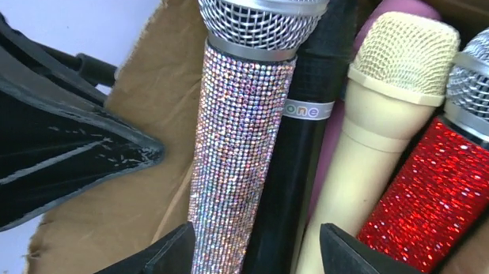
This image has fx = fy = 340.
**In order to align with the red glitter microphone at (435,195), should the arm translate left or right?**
right

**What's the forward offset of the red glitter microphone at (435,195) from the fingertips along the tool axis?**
0.010 metres

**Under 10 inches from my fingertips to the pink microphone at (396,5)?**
yes

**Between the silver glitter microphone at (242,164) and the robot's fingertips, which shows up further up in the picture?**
the silver glitter microphone at (242,164)

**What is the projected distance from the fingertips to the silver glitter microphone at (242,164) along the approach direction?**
0.024 metres

